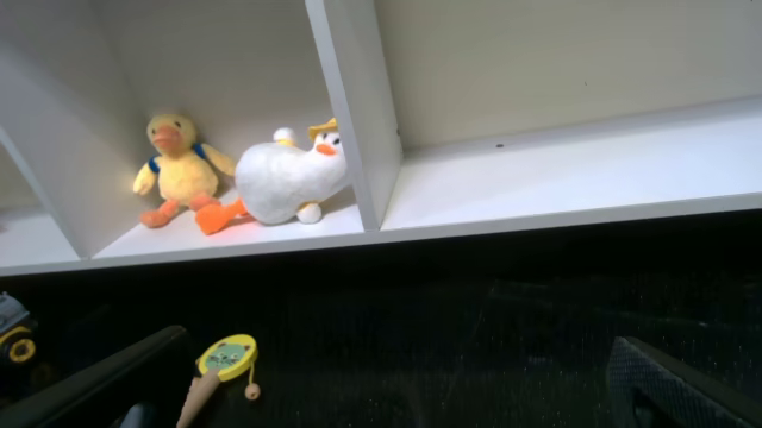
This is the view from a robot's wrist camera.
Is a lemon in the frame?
no
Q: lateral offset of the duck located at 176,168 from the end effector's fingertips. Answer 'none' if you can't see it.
left 24.3 centimeters
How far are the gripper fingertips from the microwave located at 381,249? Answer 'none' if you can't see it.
none
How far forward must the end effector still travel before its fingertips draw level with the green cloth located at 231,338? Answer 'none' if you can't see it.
none
